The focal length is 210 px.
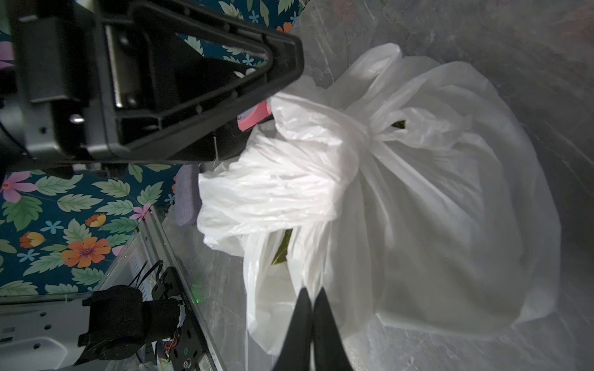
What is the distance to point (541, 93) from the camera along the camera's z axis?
26.1 cm

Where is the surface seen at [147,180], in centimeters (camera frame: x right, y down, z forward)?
(-43.4, -0.1, 56.6)

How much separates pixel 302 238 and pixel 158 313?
0.432 meters

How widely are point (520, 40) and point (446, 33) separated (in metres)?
0.100

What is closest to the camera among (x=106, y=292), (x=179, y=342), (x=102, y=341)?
(x=102, y=341)

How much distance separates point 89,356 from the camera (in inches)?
11.35

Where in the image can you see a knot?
(365, 136)

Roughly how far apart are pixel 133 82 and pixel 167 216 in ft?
1.906

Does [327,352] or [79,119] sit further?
[79,119]

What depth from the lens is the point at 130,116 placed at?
0.083 m

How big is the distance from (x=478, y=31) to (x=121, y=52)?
0.454m

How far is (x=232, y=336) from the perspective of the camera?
1.174ft

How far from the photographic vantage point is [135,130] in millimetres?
88

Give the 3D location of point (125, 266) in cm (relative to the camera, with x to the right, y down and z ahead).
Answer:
(-49.9, 22.0, 57.2)

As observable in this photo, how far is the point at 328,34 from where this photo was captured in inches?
19.40

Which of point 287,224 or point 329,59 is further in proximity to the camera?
point 329,59

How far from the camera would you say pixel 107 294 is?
0.332 meters

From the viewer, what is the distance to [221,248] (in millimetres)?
122
